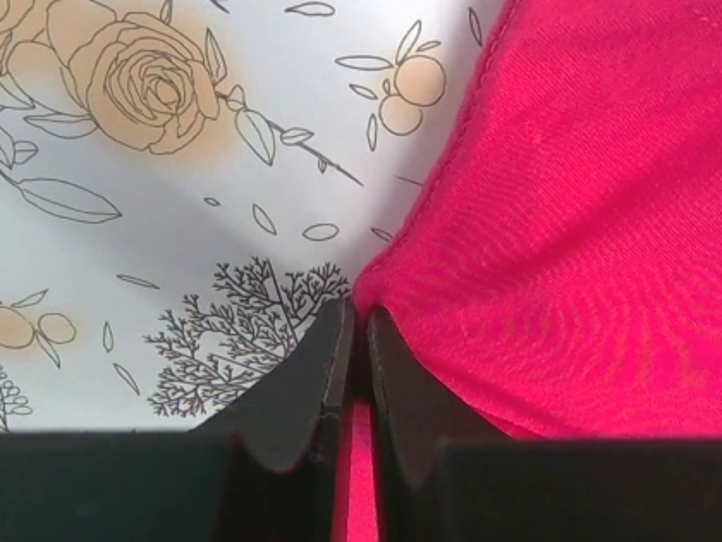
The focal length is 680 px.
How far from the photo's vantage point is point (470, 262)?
143mm

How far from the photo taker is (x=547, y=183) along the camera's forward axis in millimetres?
135

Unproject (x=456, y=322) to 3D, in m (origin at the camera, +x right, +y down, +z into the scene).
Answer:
(0.021, 0.011, 0.151)

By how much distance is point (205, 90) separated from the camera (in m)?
0.128

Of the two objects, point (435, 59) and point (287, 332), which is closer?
point (435, 59)

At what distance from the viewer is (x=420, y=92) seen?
0.422 ft

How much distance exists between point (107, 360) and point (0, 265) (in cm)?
3.1

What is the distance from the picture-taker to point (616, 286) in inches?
5.80

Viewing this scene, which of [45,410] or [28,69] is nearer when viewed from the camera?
[28,69]

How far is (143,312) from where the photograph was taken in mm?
151

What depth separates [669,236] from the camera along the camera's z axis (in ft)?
0.466

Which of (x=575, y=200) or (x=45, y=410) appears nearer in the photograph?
(x=575, y=200)

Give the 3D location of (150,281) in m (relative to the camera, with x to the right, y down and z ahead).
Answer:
(-0.046, 0.002, 0.147)

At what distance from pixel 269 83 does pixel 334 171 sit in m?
0.022

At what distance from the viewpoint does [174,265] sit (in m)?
0.146

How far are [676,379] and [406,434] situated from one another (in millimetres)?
109

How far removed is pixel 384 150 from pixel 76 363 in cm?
8.7

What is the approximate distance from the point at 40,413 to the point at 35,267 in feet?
0.133

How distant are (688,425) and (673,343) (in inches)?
1.06

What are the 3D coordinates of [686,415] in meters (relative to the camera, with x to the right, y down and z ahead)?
(0.080, 0.035, 0.166)

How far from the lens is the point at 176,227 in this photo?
0.464 ft
